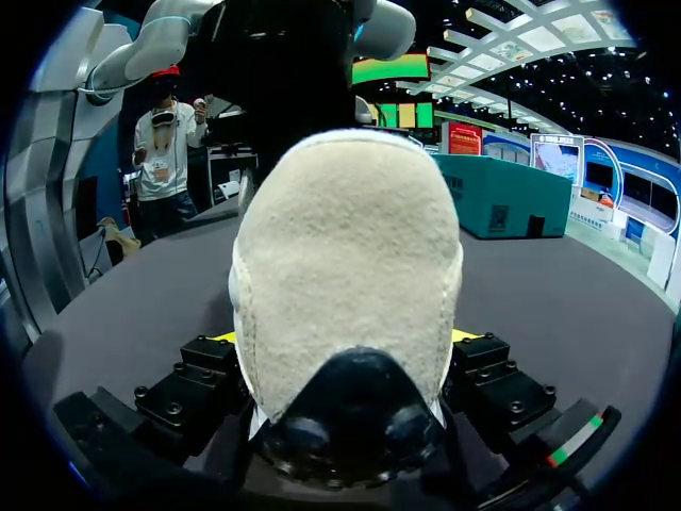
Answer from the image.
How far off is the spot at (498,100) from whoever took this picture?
4.993 m.
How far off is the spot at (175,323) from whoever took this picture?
0.147 m.
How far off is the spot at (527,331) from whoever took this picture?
0.132 m.
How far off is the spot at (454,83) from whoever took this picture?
5.059 m.
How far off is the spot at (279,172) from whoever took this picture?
0.060 m.
